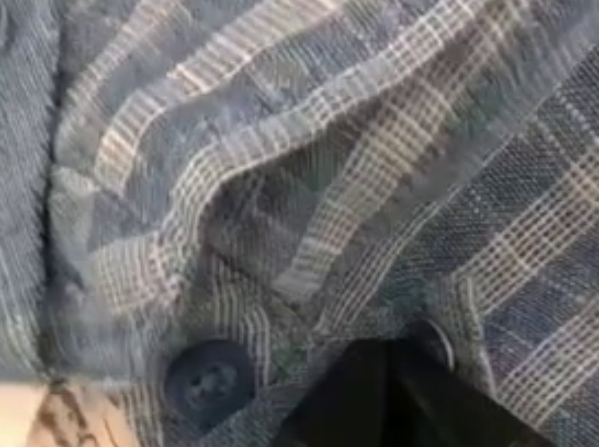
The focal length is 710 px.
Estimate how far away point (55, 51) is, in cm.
10.6
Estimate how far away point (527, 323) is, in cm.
10.1
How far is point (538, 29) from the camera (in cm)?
9.5
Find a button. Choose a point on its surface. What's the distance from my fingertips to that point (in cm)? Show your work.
Where the fingertips would meet: at (379, 377), depth ~ 11.0 cm
Button: at (209, 380), depth ~ 10.5 cm
Forward = object depth - fingertip depth = 10.5 - 11.0 = -0.5 cm
Right of the fingertips ~ -2.5 cm
Down from the fingertips ~ 0.0 cm
Total distance = sqrt(forward**2 + right**2 + down**2) = sqrt((-0.5)**2 + (-2.5)**2 + 0.0**2) = 2.5 cm
